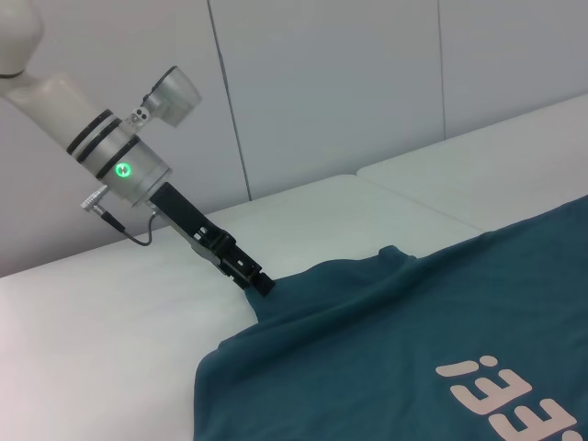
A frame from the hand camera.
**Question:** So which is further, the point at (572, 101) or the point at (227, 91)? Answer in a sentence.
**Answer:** The point at (572, 101) lies farther out.

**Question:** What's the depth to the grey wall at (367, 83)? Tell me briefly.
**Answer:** Looks like 91.6 centimeters.

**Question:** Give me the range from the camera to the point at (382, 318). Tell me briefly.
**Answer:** Estimated at 53.0 centimeters.

